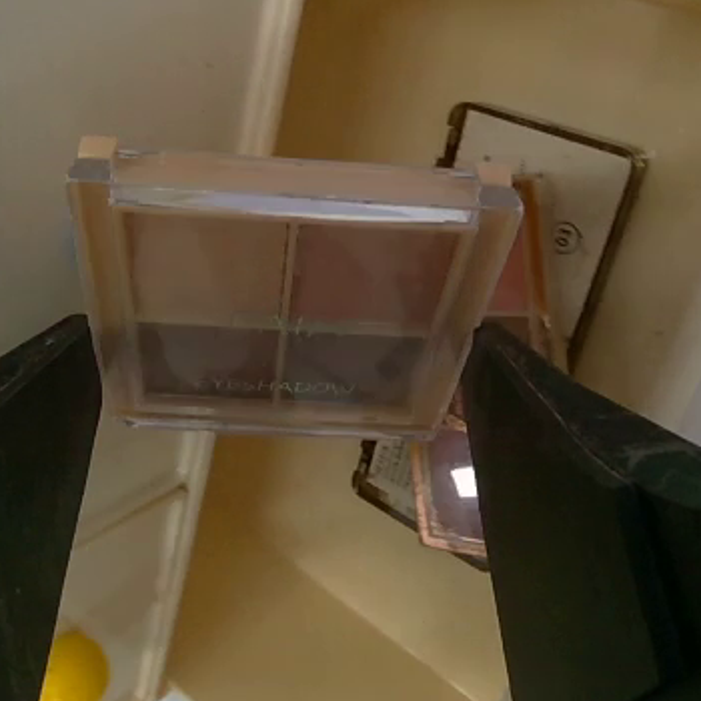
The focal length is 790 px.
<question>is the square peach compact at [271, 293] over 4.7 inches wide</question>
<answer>nope</answer>
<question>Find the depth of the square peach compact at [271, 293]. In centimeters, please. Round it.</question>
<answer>roughly 13 centimeters</answer>
